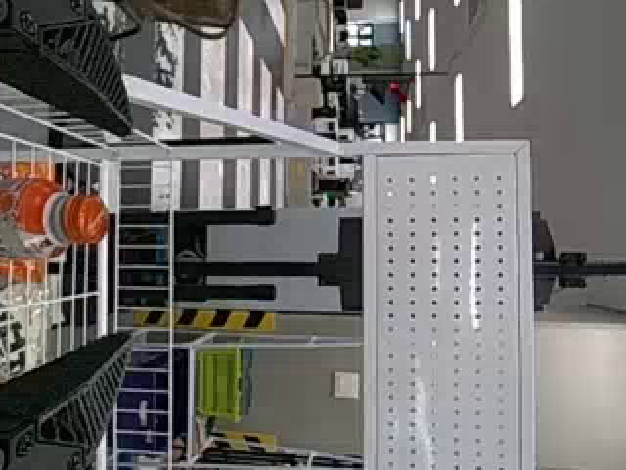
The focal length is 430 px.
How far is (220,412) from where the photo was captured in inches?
74.09

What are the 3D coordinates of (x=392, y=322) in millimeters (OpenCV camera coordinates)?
(95, 106, 518)

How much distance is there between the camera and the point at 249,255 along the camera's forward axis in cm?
227.3

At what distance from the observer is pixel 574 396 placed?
6.587ft

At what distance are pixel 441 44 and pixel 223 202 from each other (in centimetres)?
532.0

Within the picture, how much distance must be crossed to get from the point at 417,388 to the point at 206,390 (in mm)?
1600

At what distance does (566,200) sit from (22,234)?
329.4 cm

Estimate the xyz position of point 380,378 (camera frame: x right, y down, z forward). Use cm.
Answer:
(8.0, 17.3, 51.1)

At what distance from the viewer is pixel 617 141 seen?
248.3cm

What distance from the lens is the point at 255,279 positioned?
7.419ft

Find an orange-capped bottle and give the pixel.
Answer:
(28, 218)

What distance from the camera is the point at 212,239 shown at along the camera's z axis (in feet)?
7.585

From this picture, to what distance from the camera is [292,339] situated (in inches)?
86.75

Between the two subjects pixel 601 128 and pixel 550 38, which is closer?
pixel 601 128

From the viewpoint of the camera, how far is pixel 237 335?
2180mm

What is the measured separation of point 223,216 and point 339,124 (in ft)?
25.454

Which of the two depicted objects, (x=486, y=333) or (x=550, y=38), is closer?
(x=486, y=333)

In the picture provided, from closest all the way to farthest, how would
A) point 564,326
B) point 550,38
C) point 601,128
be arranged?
point 564,326 → point 601,128 → point 550,38
